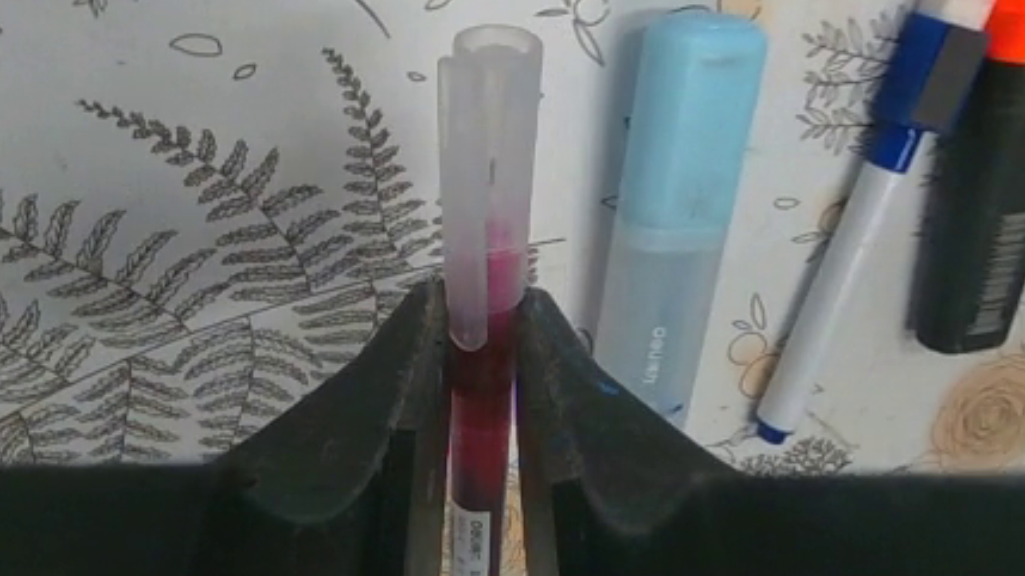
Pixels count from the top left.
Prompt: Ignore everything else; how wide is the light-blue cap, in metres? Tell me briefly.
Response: Side to side, the width of the light-blue cap is about 0.022 metres.

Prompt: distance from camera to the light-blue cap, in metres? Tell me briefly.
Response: The light-blue cap is at a depth of 0.169 metres.

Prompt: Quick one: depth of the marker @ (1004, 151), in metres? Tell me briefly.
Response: The estimated depth of the marker @ (1004, 151) from the camera is 0.200 metres.

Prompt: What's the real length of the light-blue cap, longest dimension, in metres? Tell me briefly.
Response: Along its longest axis, the light-blue cap measures 0.041 metres.

